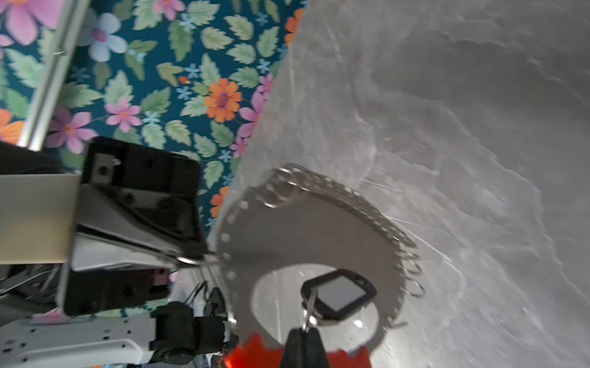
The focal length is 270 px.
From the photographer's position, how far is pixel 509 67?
29.8 centimetres

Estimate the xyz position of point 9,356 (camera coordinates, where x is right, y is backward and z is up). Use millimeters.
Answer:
(-362, -357, -205)

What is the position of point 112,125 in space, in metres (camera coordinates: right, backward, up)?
(-0.404, -0.620, 0.122)

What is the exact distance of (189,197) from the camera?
0.196m

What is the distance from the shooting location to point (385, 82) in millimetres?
421

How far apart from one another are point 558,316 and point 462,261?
0.081 meters

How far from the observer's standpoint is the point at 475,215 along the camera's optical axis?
11.28 inches

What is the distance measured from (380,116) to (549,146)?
0.204 metres

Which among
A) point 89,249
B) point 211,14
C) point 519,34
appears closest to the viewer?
point 89,249

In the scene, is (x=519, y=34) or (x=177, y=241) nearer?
(x=177, y=241)

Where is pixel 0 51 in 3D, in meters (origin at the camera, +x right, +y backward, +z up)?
(-0.516, -0.497, 0.217)

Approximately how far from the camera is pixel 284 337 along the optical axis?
8.5 cm

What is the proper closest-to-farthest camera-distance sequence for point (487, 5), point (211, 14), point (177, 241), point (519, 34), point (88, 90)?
point (177, 241), point (519, 34), point (487, 5), point (88, 90), point (211, 14)

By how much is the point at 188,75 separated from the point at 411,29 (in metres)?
0.495

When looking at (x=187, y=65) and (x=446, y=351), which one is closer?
(x=446, y=351)

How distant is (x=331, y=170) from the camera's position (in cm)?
46.0

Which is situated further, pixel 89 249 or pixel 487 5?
pixel 487 5

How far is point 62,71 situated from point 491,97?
692mm

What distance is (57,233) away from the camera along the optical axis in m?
0.162

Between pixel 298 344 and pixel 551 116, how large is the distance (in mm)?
323

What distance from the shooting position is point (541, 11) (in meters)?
0.288

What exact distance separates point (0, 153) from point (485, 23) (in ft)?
1.600

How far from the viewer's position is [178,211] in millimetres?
182
